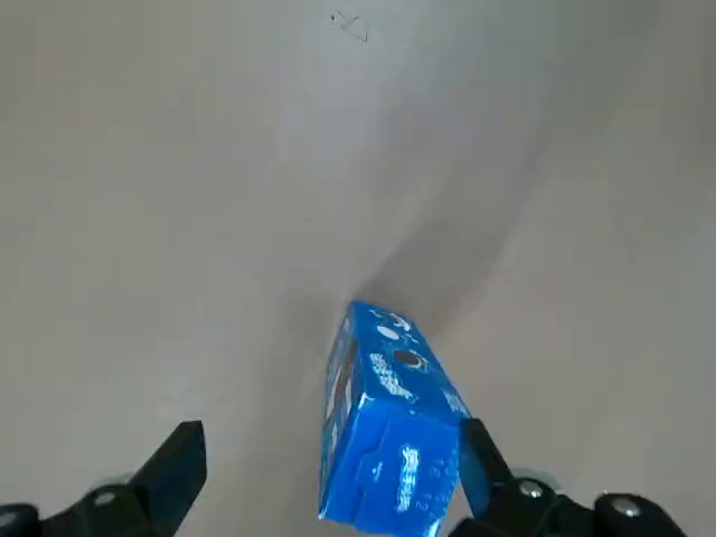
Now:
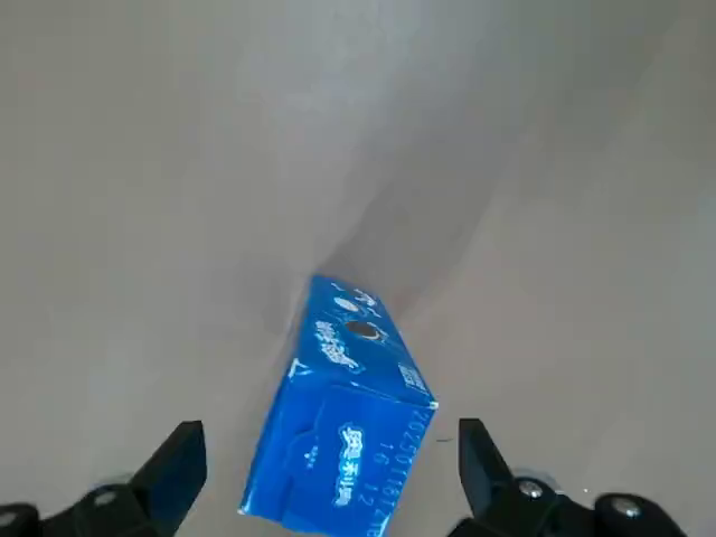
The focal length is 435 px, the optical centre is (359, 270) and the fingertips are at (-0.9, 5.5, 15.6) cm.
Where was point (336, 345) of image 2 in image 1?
[391, 377]
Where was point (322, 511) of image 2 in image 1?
[386, 516]
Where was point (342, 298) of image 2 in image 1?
[383, 325]
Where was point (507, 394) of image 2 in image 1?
[529, 403]
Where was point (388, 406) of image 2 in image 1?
[439, 429]
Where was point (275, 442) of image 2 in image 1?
[347, 460]
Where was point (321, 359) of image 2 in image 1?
[383, 392]
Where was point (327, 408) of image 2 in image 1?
[389, 432]
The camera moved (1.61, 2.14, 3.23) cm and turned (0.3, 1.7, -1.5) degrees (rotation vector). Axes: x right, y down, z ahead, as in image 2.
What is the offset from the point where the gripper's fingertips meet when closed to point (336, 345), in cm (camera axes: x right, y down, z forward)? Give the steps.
Match in image 1: (391, 377)
Lens distortion: small
With the camera's turn undone = (391, 377) rotated by (-0.3, -1.7, 1.5) degrees = (375, 380)
Shift in x = 375 - 336 = 39 px
Pixels from centre = 375 - 359 = 16 px
Depth = (focal length * move right - pixels from centre * move ahead) / shift = (435 * 1.61 - 16 * 3.23) / 39 = (700.35 - 51.68) / 39 = 648.67 / 39 = 16.6 cm
Right of the camera = (x - centre x) * depth / focal length = (336 - 359) * 16.6 / 435 = -0.9 cm
Down from the camera = (y - centre y) * depth / focal length = (345 - 270) * 16.6 / 435 = 2.9 cm
From the fingertips = (right, down, depth) - fingertips = (-0.9, 2.9, 16.6) - (-0.9, 5.5, 15.6) = (0.0, -2.6, 1.0) cm
Between the fingers? no
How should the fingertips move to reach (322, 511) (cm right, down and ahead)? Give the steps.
Match in image 1: (386, 516)
Lens distortion: small
With the camera's turn undone = (386, 516) rotated by (-0.3, -1.7, 1.5) degrees = (367, 519)
Shift in x = 367 - 322 = 45 px
Pixels from centre = 367 - 359 = 8 px
Depth = (focal length * move right - pixels from centre * move ahead) / shift = (435 * 1.61 - 8 * 3.23) / 45 = (700.35 - 25.84) / 45 = 674.51 / 45 = 15.0 cm
Right of the camera = (x - centre x) * depth / focal length = (322 - 359) * 15.0 / 435 = -1.3 cm
Down from the camera = (y - centre y) * depth / focal length = (511 - 270) * 15.0 / 435 = 8.3 cm
From the fingertips = (right, down, depth) - fingertips = (-1.3, 8.3, 15.0) - (-0.9, 5.5, 15.6) = (-0.4, 2.8, -0.6) cm
Between the fingers? no
